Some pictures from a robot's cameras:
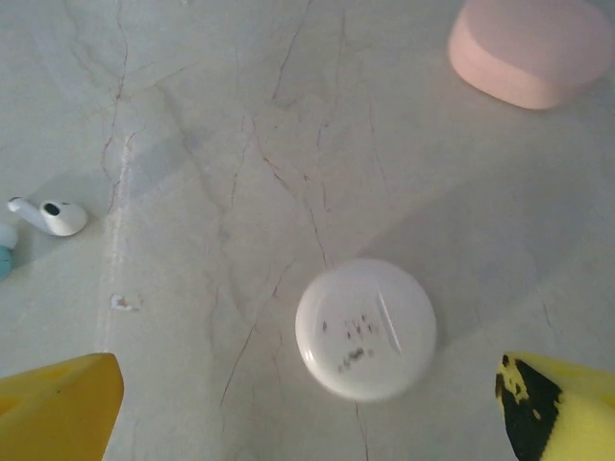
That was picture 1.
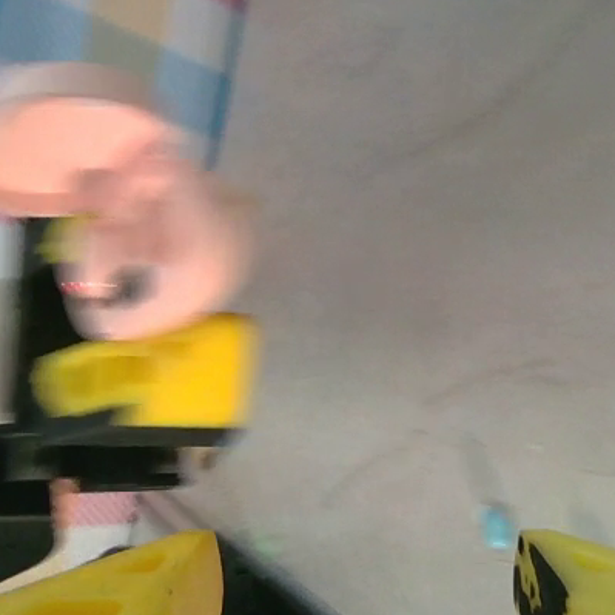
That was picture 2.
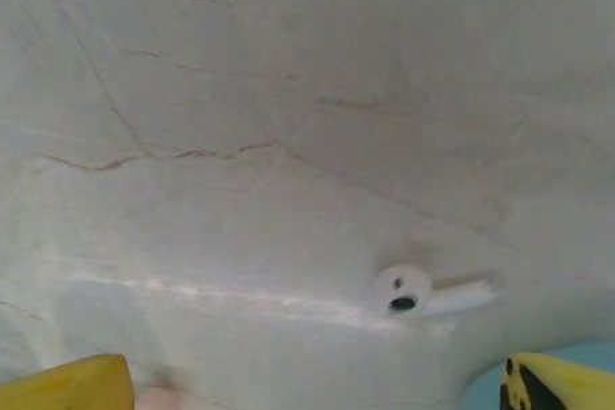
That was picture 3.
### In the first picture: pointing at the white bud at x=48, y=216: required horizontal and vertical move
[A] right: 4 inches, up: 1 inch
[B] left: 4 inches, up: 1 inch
[B]

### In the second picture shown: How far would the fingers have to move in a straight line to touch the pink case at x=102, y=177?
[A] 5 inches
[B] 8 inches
[A]

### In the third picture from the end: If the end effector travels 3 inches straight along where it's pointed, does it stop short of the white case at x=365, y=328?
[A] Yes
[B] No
[B]

